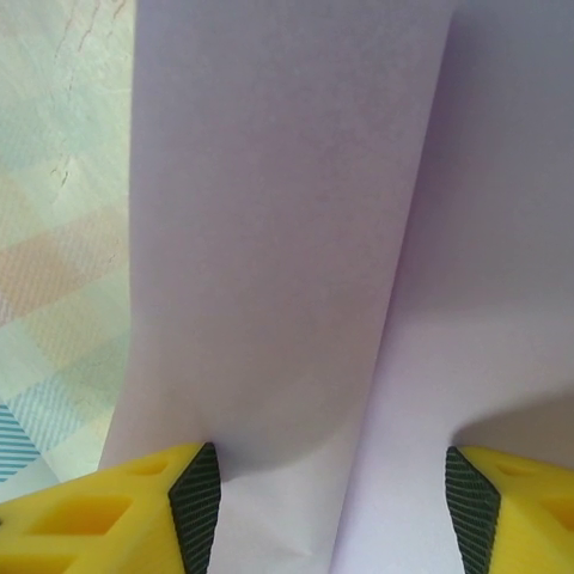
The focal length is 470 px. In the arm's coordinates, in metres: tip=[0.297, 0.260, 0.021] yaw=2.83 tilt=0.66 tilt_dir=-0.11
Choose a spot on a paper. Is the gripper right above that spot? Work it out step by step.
Paper: at (281, 110)
Where the gripper would land: (362, 434)
Offset right in the picture ≈ -0.016 m
Offset up in the picture ≈ 0.064 m
Picture right, in the arm's axes = (cos(yaw), sin(yaw)) = (cos(2.83), sin(2.83)) = (-0.952, 0.307)
Picture up, in the arm's axes = (-sin(yaw), cos(yaw)) = (-0.307, -0.952)
Move = offset right · picture right + offset up · picture up = -0.016 · (-0.952, 0.307) + 0.064 · (-0.307, -0.952) = (-0.004, -0.066) m
New position = tip + move = (0.297, 0.260) + (-0.004, -0.066) = (0.293, 0.194) m
Distance to move = √((-0.004)² + (-0.066)²) = 0.066 m
Lined up (within 0.02 m)? 0.066 ≥ 0.02, so no
